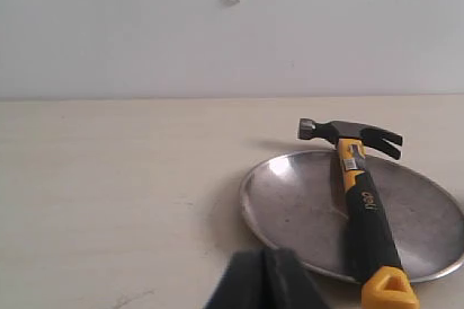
Operator: if the hand moves 0.2 metres straight ahead, does it still fall short of the hammer @ [365, 212]
(Y/N)
Robot: Y
Operator: Does the hammer @ [365, 212] lie left or right of the jaws?
Robot: right
